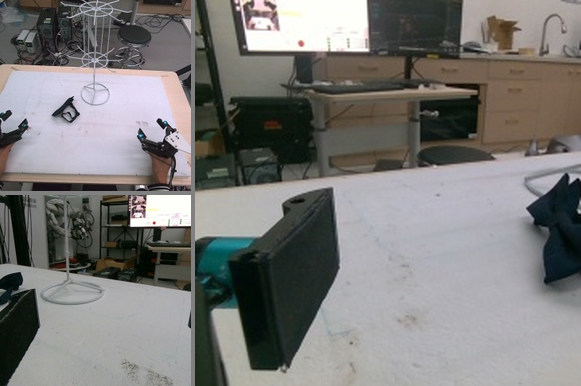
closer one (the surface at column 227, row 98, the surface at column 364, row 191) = surface at column 364, row 191
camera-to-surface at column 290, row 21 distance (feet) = 5.1
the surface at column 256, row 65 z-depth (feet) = 9.3
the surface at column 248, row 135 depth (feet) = 8.9
